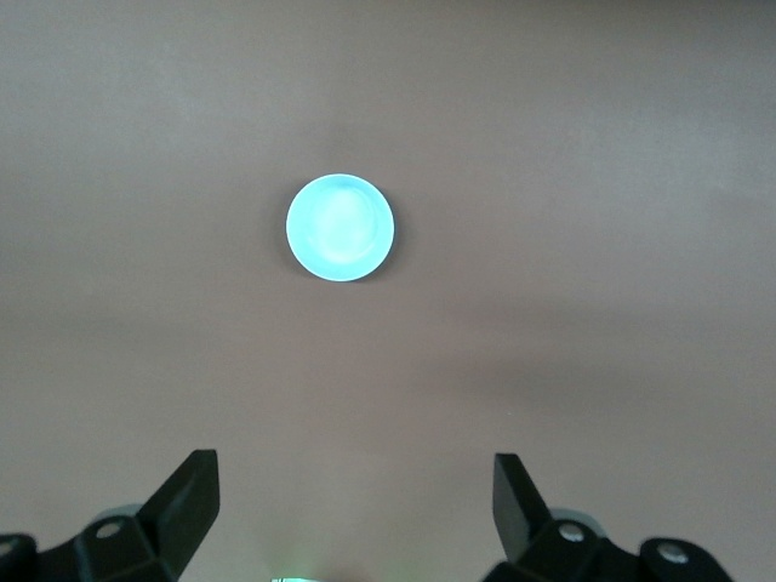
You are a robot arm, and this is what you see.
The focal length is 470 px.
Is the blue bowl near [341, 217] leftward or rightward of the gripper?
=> left
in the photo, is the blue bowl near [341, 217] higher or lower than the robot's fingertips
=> higher
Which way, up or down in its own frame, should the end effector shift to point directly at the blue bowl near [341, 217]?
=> up
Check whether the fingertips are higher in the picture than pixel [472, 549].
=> yes
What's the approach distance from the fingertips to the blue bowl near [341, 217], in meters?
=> 0.413
